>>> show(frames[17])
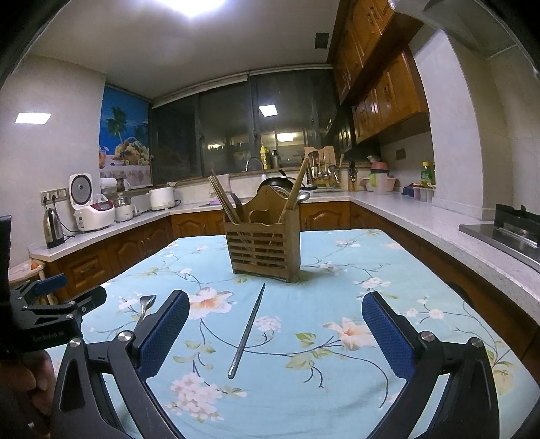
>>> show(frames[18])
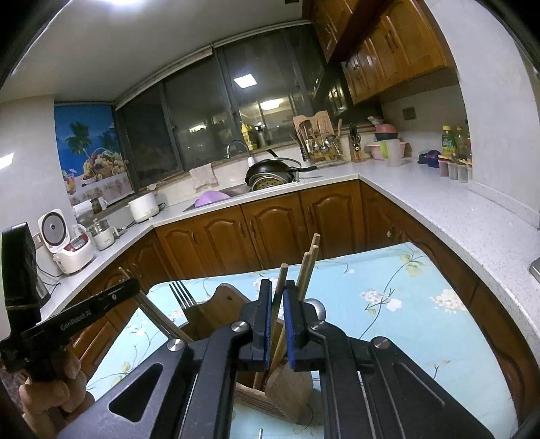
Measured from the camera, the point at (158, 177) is 1.91 meters away.
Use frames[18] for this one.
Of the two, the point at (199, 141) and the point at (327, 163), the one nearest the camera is the point at (327, 163).
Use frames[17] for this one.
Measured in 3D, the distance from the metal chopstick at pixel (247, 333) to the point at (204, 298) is 0.13 meters.
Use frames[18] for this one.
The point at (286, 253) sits 1.33 meters from the camera.
